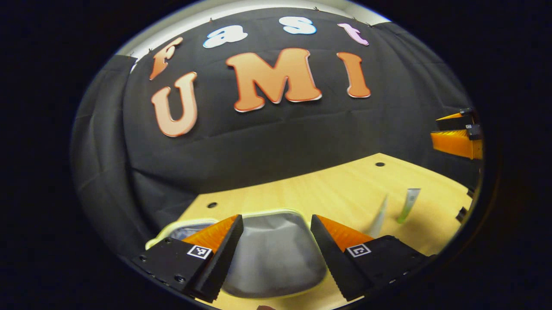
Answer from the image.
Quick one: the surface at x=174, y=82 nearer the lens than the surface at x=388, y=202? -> no
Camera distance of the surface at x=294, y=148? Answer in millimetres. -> approx. 628 millimetres
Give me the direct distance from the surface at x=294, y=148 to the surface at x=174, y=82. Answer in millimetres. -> approx. 700 millimetres
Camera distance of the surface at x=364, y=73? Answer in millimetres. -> approx. 497 millimetres
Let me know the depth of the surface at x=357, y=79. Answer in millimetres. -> approx. 504 millimetres
